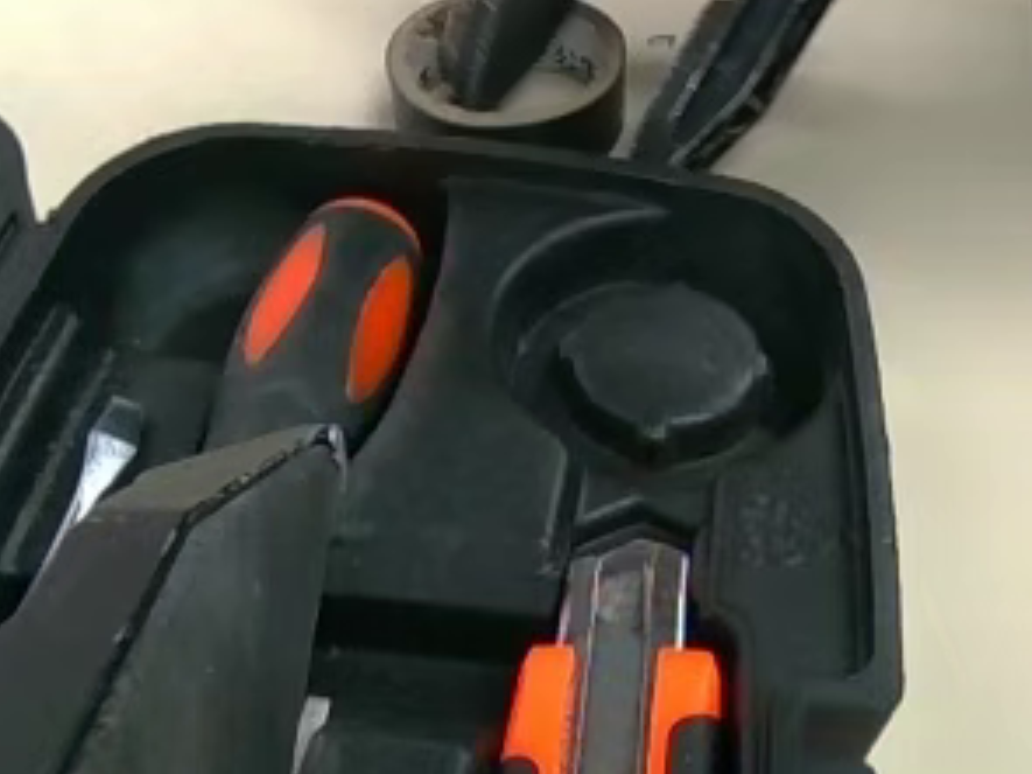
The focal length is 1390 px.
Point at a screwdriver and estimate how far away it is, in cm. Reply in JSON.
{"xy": [316, 358], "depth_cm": 21.9}
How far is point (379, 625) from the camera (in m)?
0.203
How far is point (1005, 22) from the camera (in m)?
0.335
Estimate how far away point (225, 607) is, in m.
0.080
